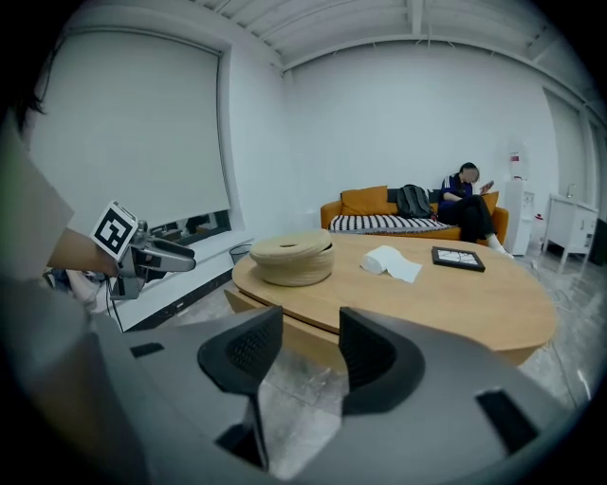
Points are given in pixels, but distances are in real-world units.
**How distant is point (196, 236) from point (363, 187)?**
1.92m

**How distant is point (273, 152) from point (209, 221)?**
1.09m

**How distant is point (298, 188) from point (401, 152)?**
1.43m

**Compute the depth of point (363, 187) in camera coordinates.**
1.63m

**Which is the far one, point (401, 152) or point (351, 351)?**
Point (401, 152)

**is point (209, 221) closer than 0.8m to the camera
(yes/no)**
No

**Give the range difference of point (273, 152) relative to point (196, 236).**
0.40m

